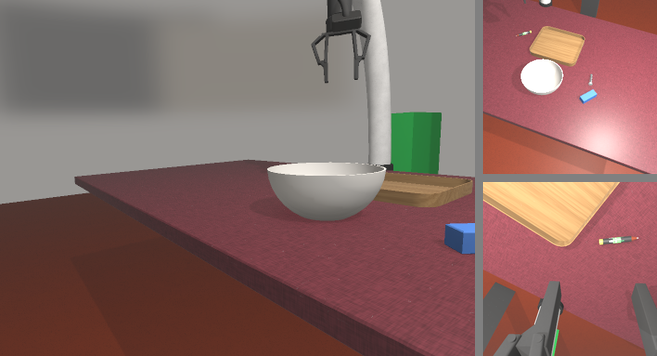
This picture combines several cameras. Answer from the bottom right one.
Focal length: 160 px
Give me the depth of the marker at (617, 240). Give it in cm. 37.6 cm, roughly.
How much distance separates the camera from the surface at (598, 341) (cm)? It's roughly 195.3 cm from the lens.
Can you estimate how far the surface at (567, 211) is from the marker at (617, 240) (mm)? Roughly 135 mm in a straight line.
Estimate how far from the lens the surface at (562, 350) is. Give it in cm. It's about 219.5 cm away.
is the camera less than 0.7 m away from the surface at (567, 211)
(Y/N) Y
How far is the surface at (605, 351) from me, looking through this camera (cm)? About 211.3 cm from the camera.
